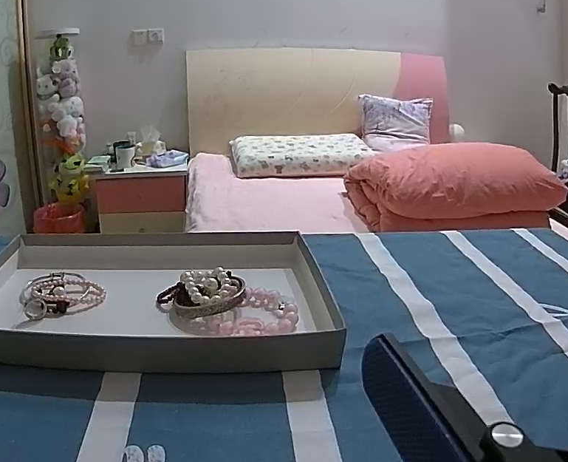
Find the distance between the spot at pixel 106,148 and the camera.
Roughly 7.4ft from the viewpoint.
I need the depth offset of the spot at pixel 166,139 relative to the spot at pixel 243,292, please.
6.3ft behind.
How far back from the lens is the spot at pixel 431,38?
About 7.8ft from the camera.
